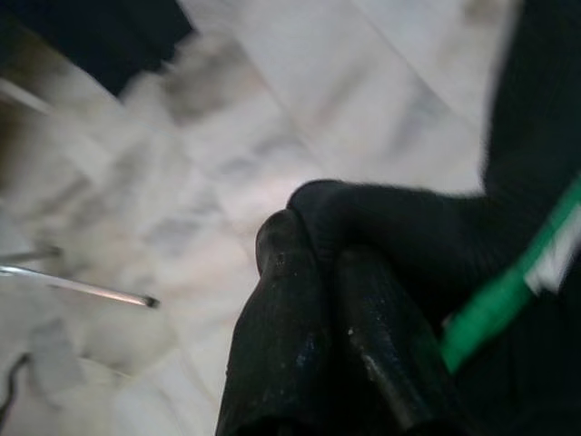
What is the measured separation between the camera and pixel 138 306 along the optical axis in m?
0.935

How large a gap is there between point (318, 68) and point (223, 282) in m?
0.588

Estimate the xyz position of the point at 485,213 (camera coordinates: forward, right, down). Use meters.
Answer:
(0.084, 0.045, -0.002)

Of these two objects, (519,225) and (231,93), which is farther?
(231,93)

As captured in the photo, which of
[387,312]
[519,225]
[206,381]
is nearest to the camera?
[387,312]

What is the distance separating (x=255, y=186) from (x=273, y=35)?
43.6 centimetres

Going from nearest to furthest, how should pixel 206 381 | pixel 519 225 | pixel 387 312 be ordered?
pixel 387 312 → pixel 519 225 → pixel 206 381

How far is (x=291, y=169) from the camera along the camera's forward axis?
0.892 m

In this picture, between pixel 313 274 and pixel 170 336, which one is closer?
pixel 313 274

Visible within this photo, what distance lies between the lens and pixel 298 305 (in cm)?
6.2

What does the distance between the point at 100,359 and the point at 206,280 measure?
35.6cm

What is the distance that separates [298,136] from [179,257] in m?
0.427

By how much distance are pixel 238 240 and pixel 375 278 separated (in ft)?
2.741

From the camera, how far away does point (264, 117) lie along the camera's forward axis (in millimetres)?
949

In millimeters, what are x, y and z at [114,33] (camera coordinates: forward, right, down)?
(856, -415, -439)

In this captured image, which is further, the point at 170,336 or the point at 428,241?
the point at 170,336

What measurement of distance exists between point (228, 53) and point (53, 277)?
2.420 feet

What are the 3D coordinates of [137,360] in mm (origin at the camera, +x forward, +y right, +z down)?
(901, -379, 347)

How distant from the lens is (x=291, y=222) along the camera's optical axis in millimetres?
85

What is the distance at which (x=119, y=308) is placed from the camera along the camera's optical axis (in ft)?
3.122

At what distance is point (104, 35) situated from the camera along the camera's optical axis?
854 millimetres

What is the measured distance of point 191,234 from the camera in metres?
0.936

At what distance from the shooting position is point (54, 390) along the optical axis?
0.958 m
